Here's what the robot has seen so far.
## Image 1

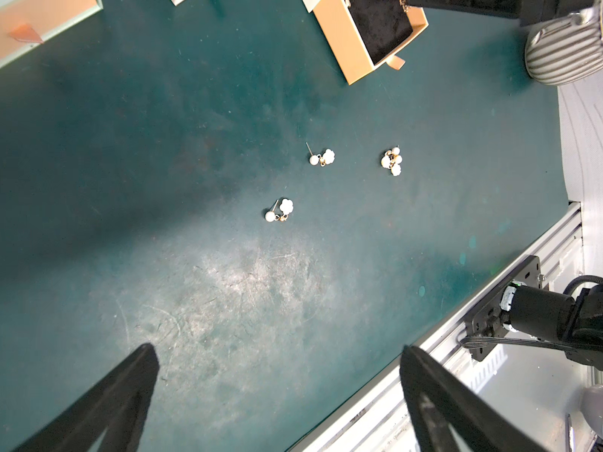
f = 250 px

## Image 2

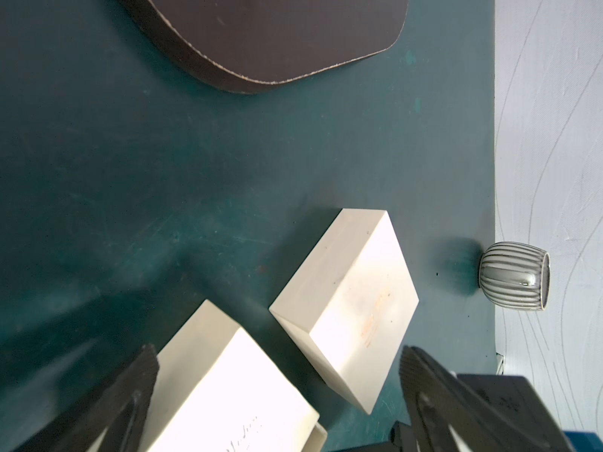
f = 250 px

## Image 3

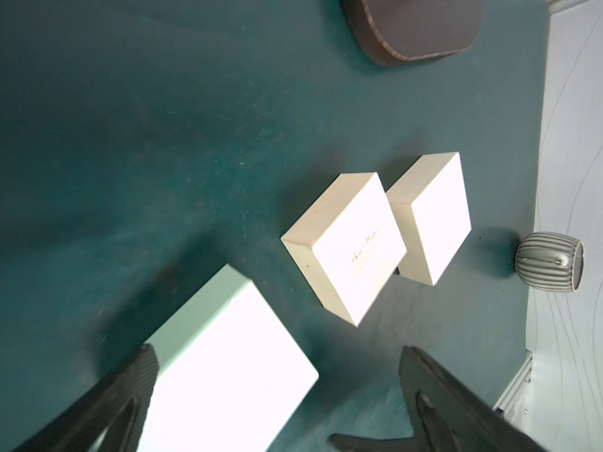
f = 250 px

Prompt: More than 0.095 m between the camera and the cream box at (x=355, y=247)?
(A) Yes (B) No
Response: A

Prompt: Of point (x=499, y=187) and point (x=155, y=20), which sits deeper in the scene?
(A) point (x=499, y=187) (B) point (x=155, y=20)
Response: A

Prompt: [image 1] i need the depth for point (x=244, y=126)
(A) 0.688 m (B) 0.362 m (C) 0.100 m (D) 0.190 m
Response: D

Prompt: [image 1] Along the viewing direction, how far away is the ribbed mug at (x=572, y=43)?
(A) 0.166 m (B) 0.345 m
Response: B

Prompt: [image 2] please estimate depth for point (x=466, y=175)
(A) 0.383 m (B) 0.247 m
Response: A

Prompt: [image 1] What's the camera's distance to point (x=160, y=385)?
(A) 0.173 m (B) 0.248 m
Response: A

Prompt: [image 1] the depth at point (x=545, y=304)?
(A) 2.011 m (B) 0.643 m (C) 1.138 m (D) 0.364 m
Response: D

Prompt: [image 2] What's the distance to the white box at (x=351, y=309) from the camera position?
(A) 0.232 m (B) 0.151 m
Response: B

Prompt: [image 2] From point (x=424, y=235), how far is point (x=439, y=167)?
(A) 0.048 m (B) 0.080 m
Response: B

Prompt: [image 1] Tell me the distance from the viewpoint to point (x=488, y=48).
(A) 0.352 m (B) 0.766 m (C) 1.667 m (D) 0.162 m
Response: A

